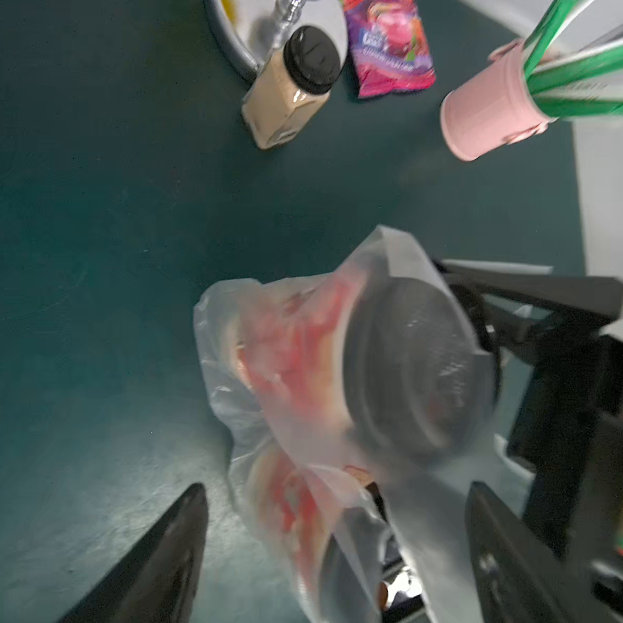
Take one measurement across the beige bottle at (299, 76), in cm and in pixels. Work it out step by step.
Physical size ≈ 10.3 cm
Opposite edges: (250, 130), (332, 40)
Size in the image = √((332 − 250)² + (130 − 40)²) = 122 px
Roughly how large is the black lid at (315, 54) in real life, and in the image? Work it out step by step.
Physical size ≈ 4.3 cm
Opposite edges: (296, 83), (328, 36)
Size in the image = √((328 − 296)² + (83 − 36)²) = 57 px
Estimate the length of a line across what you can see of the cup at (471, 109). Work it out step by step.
Physical size ≈ 11.0 cm
Opposite edges: (440, 122), (526, 87)
Size in the image = √((526 − 440)² + (122 − 87)²) = 93 px
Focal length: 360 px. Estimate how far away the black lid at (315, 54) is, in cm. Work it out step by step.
Distance from the camera = focal length × physical size / size in the image = 360 × 4.3 / 57 = 27.2 cm
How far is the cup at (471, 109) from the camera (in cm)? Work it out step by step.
Distance from the camera = focal length × physical size / size in the image = 360 × 11.0 / 93 = 42.6 cm
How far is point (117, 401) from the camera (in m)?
0.272
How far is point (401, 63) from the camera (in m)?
0.408
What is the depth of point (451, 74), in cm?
49.3
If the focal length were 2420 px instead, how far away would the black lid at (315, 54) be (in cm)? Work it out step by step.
Distance from the camera = focal length × physical size / size in the image = 2420 × 4.3 / 57 = 182.6 cm
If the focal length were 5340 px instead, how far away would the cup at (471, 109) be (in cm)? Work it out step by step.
Distance from the camera = focal length × physical size / size in the image = 5340 × 11.0 / 93 = 631.6 cm
